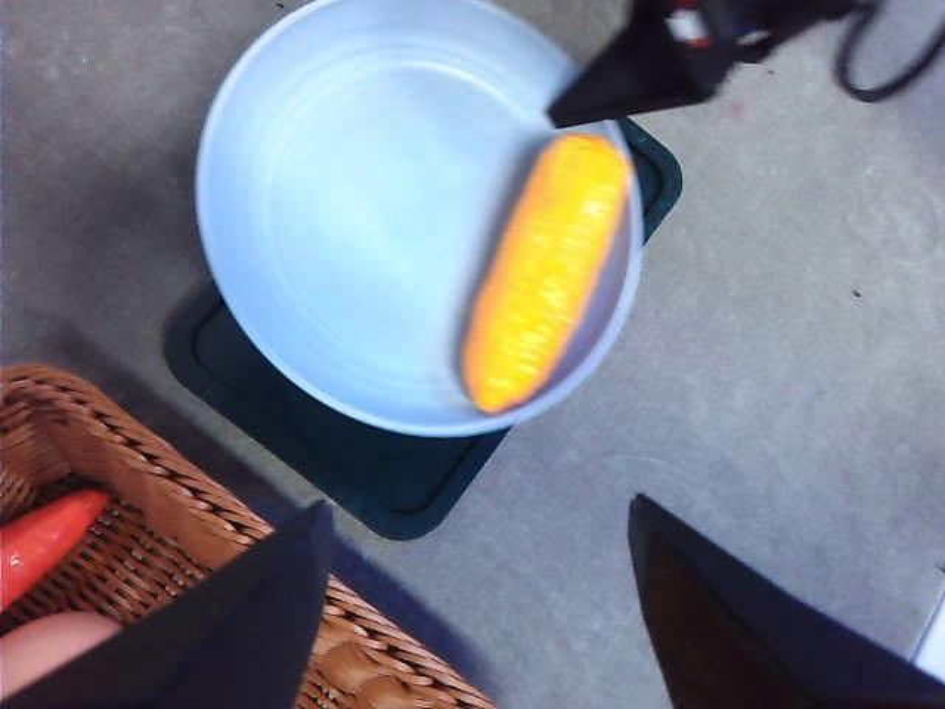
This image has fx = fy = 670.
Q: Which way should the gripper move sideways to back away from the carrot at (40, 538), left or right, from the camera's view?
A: right
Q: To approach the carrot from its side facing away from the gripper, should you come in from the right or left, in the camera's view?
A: left
